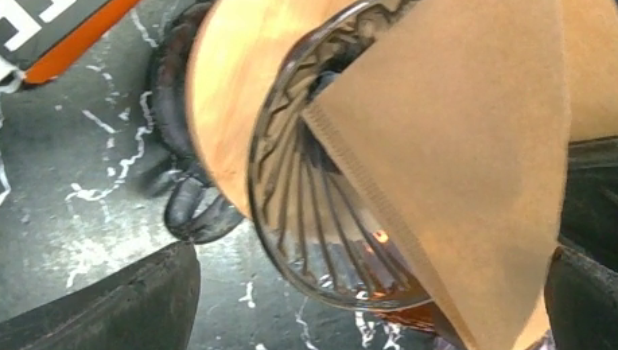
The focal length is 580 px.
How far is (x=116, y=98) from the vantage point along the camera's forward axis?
0.301m

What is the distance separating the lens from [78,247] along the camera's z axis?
0.304 metres

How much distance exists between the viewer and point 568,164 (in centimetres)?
15.4

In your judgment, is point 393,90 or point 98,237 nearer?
point 393,90

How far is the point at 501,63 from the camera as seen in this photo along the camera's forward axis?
0.435ft

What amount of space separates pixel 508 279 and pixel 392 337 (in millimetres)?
261

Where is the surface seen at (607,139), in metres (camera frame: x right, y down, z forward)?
(0.082, -0.010, 0.151)

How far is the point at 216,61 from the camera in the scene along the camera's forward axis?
0.693 feet

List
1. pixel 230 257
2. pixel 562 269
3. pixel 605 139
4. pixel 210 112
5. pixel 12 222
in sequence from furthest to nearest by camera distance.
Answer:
pixel 230 257, pixel 12 222, pixel 210 112, pixel 605 139, pixel 562 269

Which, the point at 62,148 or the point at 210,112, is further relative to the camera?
the point at 62,148

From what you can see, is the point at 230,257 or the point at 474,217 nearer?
the point at 474,217

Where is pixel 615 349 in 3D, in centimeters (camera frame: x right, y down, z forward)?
(5.6, 3.2, 9.9)

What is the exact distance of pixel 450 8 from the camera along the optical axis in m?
0.142

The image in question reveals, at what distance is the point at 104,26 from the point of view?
26.3 centimetres

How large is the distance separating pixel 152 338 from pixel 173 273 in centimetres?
1.6

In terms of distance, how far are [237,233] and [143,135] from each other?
7.5 cm

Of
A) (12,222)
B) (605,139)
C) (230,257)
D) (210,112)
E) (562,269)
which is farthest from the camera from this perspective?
(230,257)

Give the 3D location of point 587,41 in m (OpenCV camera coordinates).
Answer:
(0.067, -0.032, 0.134)

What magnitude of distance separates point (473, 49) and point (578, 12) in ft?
0.083

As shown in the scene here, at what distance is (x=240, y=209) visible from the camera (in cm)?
22.3

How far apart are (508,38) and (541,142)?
25 millimetres

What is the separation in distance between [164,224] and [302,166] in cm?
12.3

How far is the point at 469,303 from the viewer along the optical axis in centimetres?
16.5
